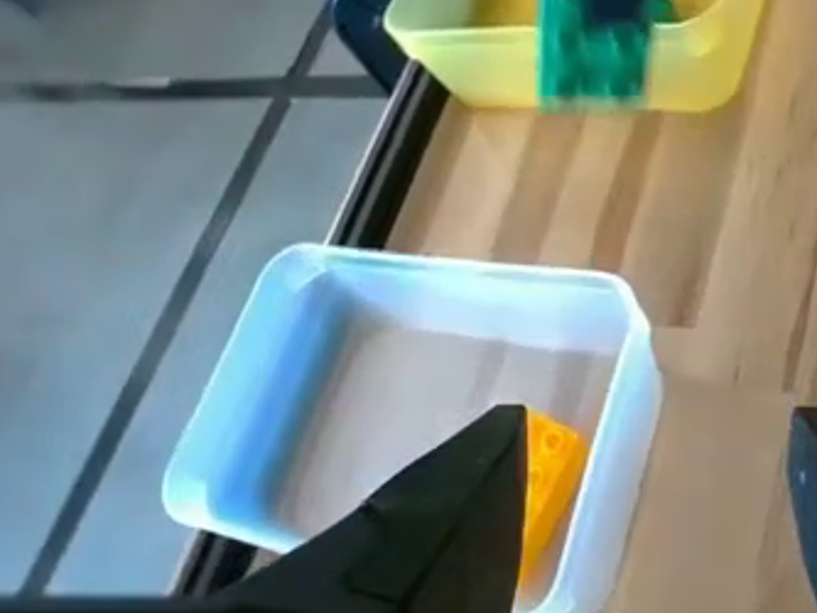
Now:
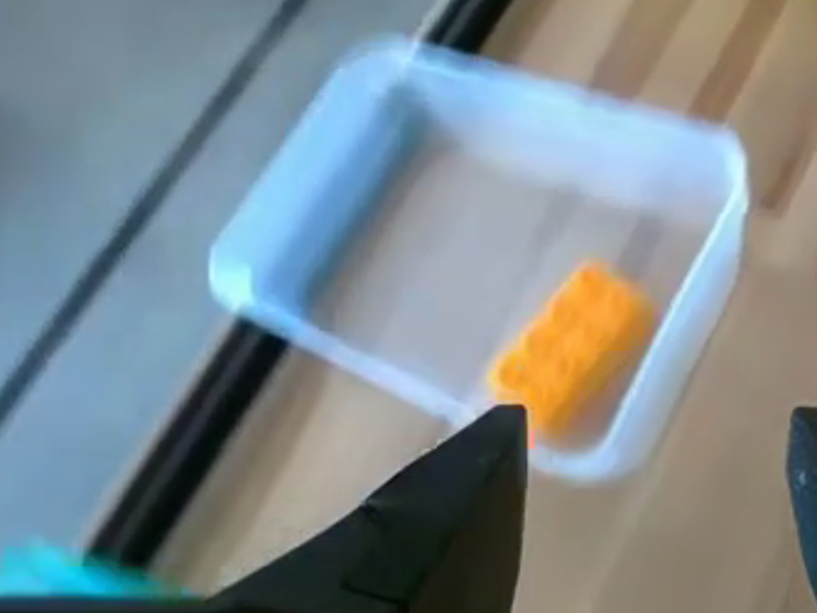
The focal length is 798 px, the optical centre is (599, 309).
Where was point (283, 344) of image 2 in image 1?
[249, 546]
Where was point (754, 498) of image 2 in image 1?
[719, 609]
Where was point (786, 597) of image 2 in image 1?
out of view
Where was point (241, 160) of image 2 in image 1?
[209, 346]
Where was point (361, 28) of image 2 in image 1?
[305, 197]
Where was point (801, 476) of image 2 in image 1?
on the gripper
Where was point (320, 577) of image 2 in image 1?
on the gripper
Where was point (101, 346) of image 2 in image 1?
[96, 562]
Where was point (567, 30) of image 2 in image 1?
[470, 192]
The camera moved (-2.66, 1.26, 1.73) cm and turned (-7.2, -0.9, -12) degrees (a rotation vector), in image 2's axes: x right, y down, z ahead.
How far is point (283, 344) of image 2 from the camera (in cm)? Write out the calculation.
In image 1: (249, 546)
Lens distortion: small
Without the rotation = (249, 546) rotated by (7.2, 0.9, 12) degrees = (242, 366)
Parallax in x = 242 - 283 = -41 px
Pixels from centre = 242 - 599 = -357 px
Depth = (focal length · move right - pixels from centre · move ahead) / parallax = (798 · (-2.66) - (-357) · 1.73) / (-41) = (-2122.68 - (-617.61)) / (-41) = -1505.07 / (-41) = 36.7 cm
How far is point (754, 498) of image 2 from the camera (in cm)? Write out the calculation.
In image 1: (719, 609)
Lens distortion: small
Without the rotation = (719, 609) rotated by (7.2, 0.9, 12) degrees = (674, 519)
Parallax in x = 674 - 754 = -80 px
Pixels from centre = 674 - 599 = 75 px
Depth = (focal length · move right - pixels from centre · move ahead) / parallax = (798 · (-2.66) - 75 · 1.73) / (-80) = (-2122.68 - 129.75) / (-80) = -2252.43 / (-80) = 28.2 cm
